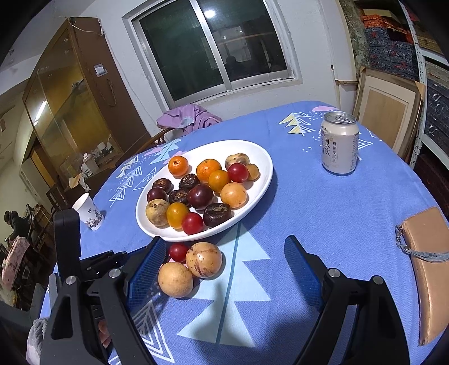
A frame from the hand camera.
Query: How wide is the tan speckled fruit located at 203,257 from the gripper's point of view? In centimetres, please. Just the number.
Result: 4.1
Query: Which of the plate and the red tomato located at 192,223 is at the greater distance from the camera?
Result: plate
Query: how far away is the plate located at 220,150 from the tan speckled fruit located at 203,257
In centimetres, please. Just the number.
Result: 25.5
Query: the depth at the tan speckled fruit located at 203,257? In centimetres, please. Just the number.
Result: 17.9
